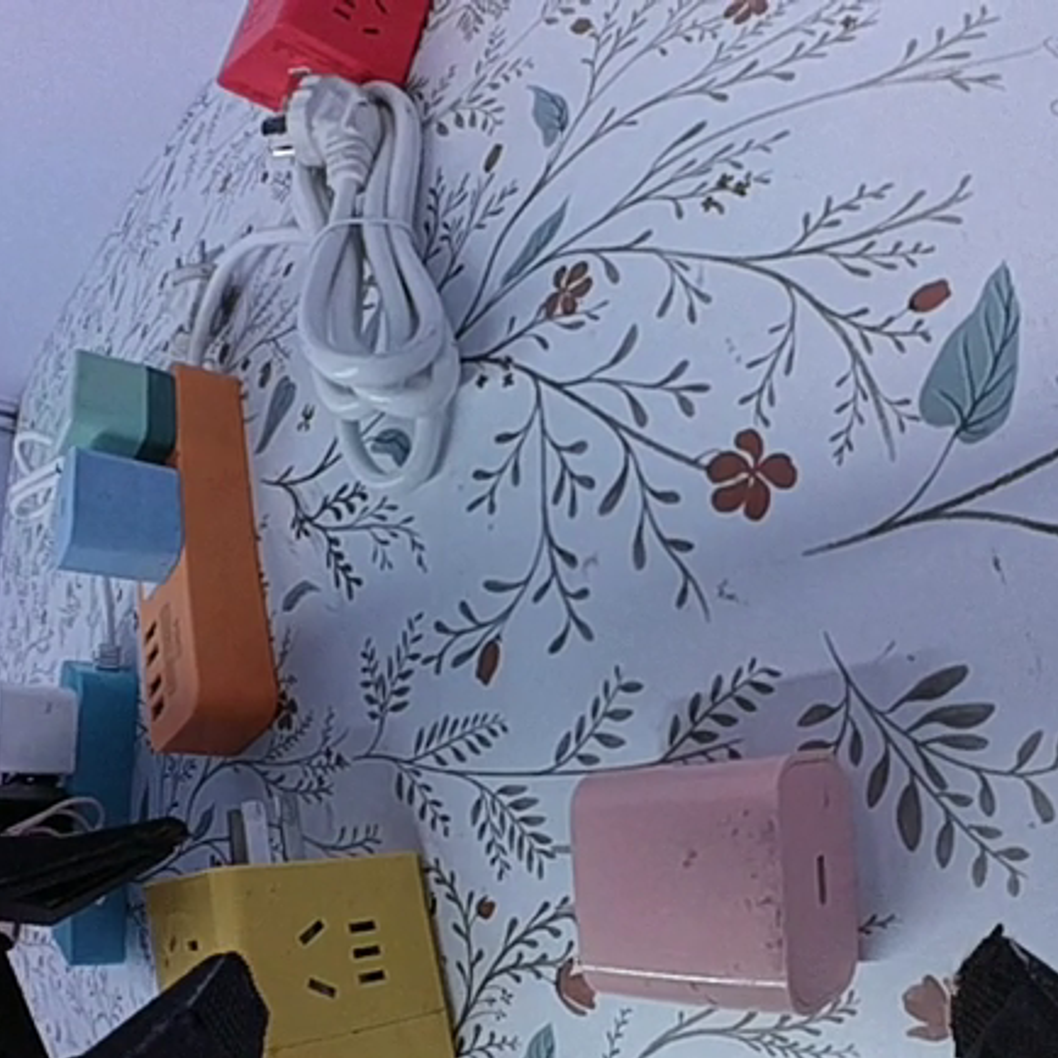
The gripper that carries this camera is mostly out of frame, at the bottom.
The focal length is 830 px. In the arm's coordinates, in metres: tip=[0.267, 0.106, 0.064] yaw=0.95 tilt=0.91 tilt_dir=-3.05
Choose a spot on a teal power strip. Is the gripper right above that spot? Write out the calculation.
Teal power strip: pixel (93, 939)
Going straight down, the gripper lands at: (739, 955)
Offset right in the picture ≈ -0.376 m
Offset up in the picture ≈ -0.073 m
Picture right, in the arm's axes = (cos(yaw), sin(yaw)) = (cos(0.95), sin(0.95)) = (0.582, 0.813)
Picture up, in the arm's axes = (-sin(yaw), cos(yaw)) = (-0.813, 0.582)
Move = offset right × picture right + offset up × picture up = -0.376 × (0.582, 0.813) + (-0.073) × (-0.813, 0.582) = (-0.159, -0.348) m
Target = tip + move = (0.267, 0.106) + (-0.159, -0.348) = (0.108, -0.242) m
Length of the move = √((-0.159)² + (-0.348)²) = 0.383 m
Lined up (within 0.02 m)? 0.383 ≥ 0.02, so no
